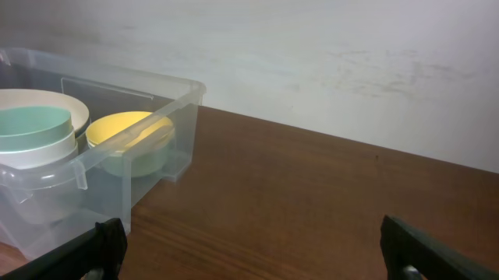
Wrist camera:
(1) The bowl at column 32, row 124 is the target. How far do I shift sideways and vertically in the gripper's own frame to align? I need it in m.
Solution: left by 0.234 m, then down by 0.027 m
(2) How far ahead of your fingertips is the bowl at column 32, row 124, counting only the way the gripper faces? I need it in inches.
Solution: 7.1 in
